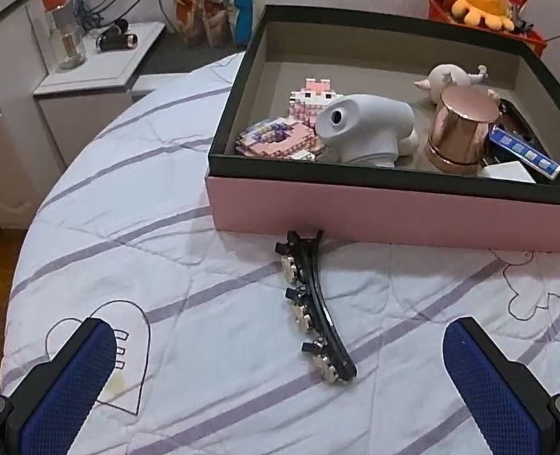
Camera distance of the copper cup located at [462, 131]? 24.9 cm
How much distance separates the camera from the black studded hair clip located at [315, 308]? 20.5 cm
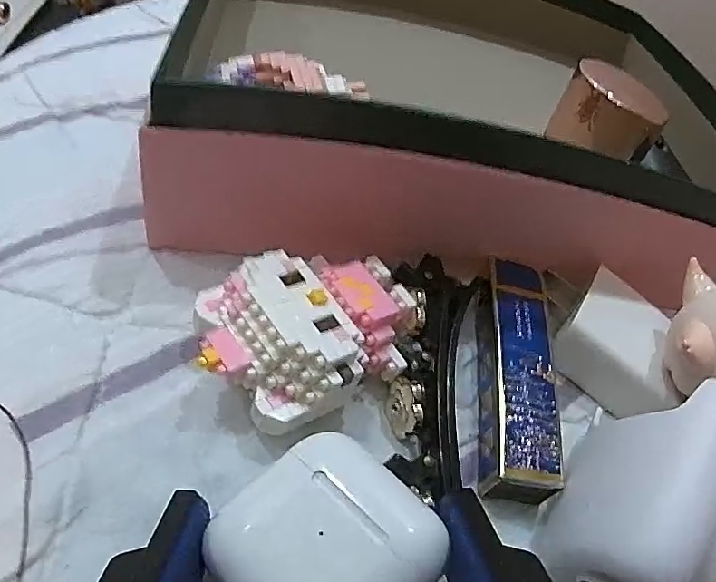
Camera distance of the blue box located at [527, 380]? 15.4 cm
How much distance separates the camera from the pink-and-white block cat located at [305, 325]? 13.4 cm
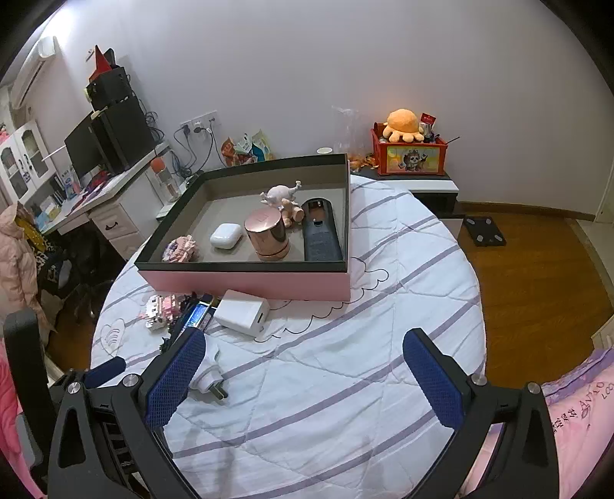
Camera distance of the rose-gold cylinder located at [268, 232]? 26.4 cm
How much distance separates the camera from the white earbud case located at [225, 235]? 32.0 cm
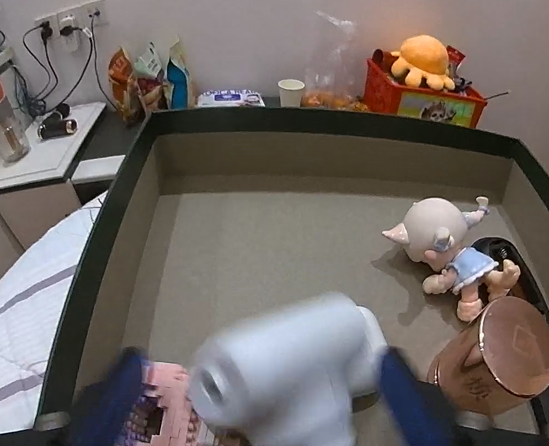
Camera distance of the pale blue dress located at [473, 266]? 16.1 cm
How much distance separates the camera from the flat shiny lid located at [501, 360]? 10.1 cm
